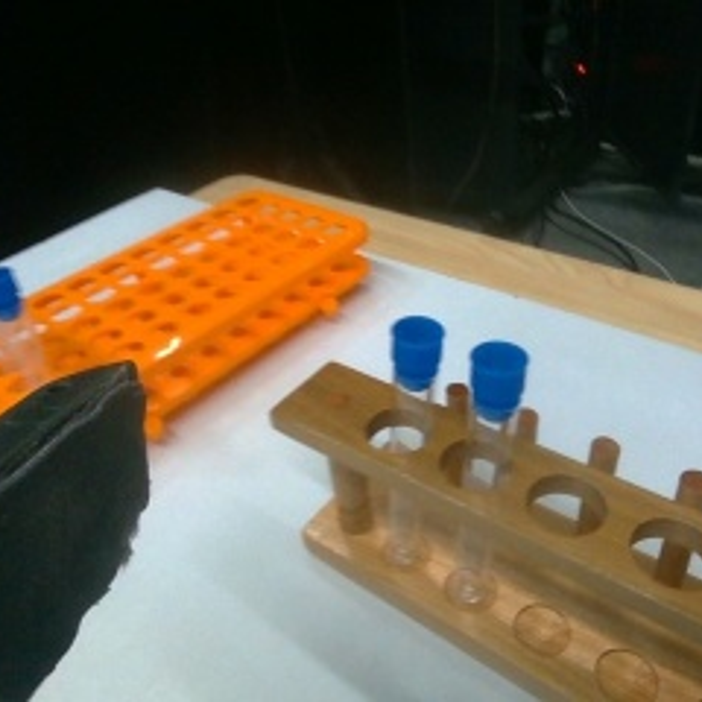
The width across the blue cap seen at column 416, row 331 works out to 1.4cm.
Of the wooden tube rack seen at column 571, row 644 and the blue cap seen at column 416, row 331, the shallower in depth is the blue cap.
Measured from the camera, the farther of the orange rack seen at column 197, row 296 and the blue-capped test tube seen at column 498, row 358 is the orange rack.
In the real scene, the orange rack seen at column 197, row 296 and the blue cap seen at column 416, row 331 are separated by 21.4cm, point to point.
